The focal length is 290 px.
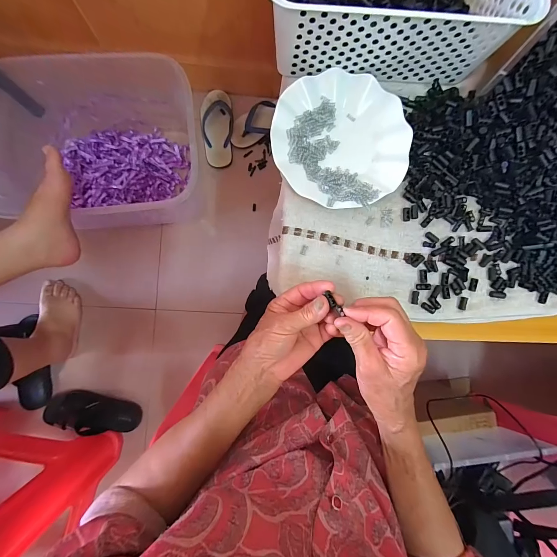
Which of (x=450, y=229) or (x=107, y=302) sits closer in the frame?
(x=450, y=229)

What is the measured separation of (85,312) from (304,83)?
0.812 metres

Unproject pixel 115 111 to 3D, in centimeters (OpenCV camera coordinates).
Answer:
(-47.0, -48.0, 82.6)

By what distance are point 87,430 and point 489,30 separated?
1.096 metres

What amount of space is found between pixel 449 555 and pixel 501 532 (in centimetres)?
45.8

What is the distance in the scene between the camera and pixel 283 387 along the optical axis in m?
0.432

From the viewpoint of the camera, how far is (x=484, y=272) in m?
0.401

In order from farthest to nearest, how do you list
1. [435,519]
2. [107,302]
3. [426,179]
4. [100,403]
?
[107,302] > [100,403] > [426,179] > [435,519]

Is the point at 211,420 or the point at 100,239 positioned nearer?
the point at 211,420

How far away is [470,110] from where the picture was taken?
36.6 cm

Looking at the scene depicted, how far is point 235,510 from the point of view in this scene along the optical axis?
236mm

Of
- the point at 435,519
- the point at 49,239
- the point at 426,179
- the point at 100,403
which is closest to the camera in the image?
the point at 435,519

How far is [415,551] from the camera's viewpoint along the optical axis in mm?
295

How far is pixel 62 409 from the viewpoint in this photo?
2.506ft

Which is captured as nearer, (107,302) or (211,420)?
(211,420)

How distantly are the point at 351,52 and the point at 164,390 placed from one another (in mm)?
878

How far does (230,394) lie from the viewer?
12.64 inches

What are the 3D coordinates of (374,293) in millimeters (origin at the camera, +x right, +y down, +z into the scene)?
(131, 20, 392)

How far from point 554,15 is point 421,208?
0.705 feet

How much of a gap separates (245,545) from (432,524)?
20.5 centimetres

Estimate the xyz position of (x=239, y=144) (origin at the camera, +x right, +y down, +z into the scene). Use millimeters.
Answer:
(-119, -408, 877)

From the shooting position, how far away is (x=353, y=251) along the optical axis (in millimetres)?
395

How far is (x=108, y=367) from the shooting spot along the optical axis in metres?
0.838
